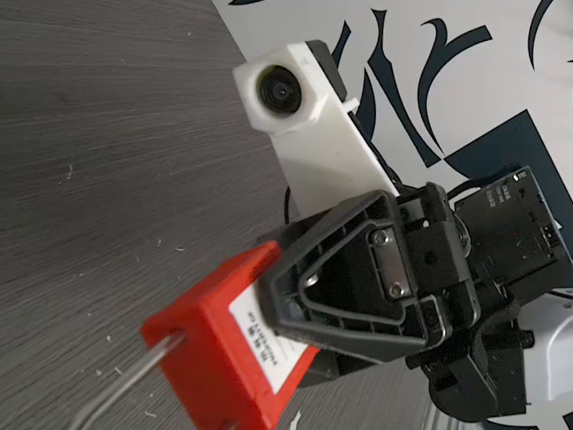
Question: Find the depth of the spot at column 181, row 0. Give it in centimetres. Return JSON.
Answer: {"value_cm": 62.1}

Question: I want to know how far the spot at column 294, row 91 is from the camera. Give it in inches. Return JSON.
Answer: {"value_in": 8.8}

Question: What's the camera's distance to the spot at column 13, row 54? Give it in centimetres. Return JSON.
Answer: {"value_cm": 40.4}

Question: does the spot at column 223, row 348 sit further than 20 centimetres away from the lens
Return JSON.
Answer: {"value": false}

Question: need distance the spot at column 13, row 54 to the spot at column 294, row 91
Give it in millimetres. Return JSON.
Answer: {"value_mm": 258}

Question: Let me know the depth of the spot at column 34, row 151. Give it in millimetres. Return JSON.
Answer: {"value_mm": 380}

